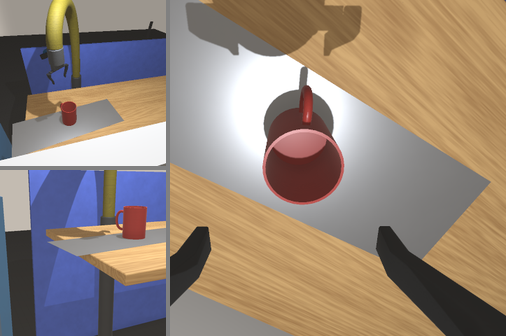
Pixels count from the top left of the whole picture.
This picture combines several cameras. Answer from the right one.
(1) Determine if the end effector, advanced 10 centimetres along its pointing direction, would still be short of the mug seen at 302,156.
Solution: Yep.
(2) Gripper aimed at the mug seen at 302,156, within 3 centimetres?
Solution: Nope.
